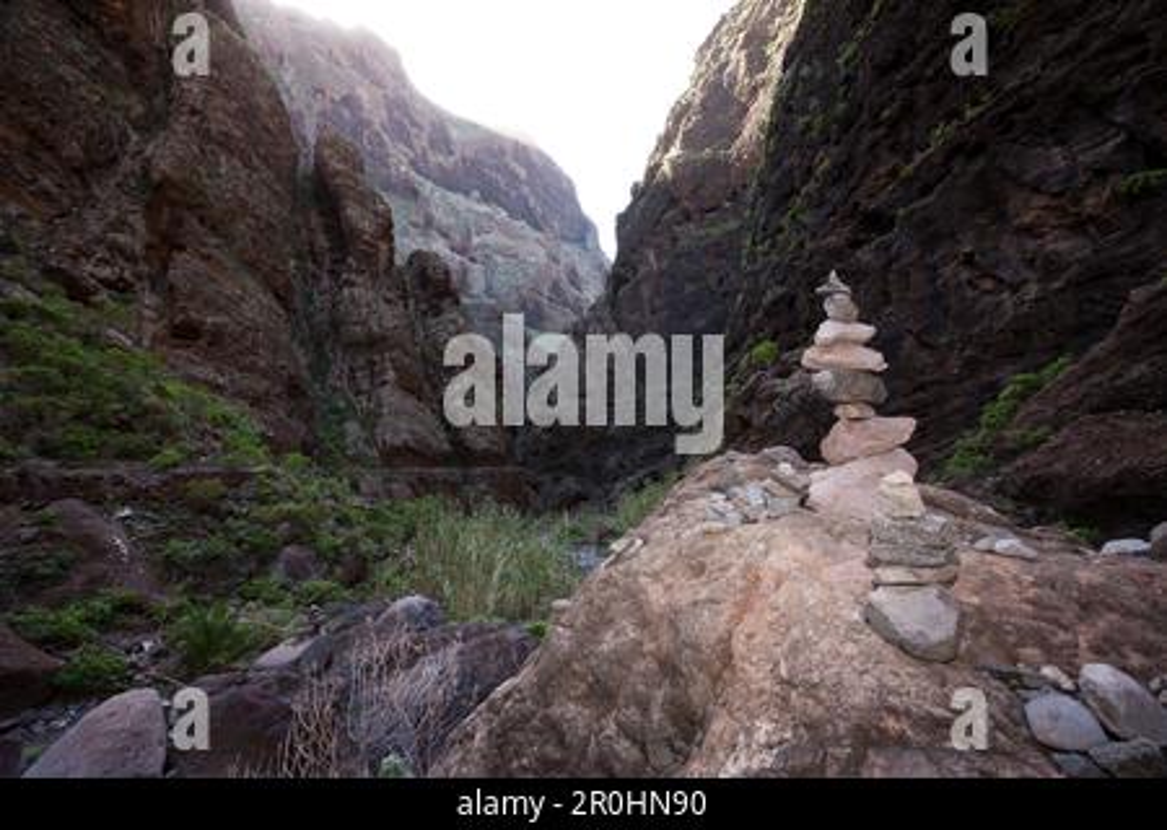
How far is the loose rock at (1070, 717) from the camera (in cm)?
244.5
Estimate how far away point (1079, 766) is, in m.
2.318
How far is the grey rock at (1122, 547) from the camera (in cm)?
449.6
